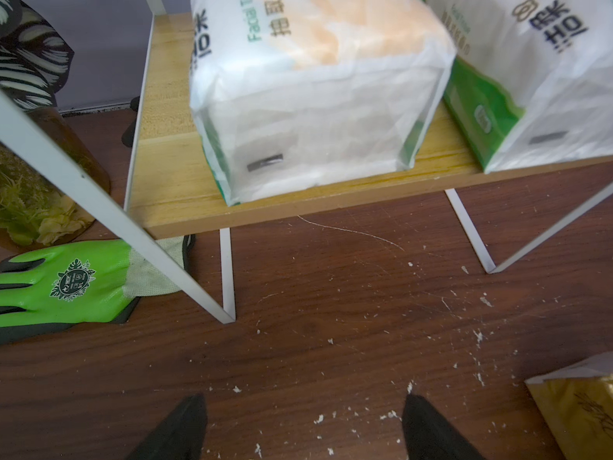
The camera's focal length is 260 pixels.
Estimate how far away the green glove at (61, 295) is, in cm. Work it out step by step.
Physical size ≈ 9.0 cm
Endpoints: (53, 247), (68, 328)
Apparent size = √((68 - 53)² + (328 - 247)²) = 82 px
Distance = focal length × physical size / apparent size = 260 × 9.0 / 82 = 28.5 cm
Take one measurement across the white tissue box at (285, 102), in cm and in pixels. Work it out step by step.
Physical size ≈ 8.9 cm
Endpoints: (190, 102), (438, 102)
Apparent size = 438 - 190 = 248 px
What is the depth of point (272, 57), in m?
0.077
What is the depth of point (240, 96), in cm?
8.2
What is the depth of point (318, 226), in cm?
30.8
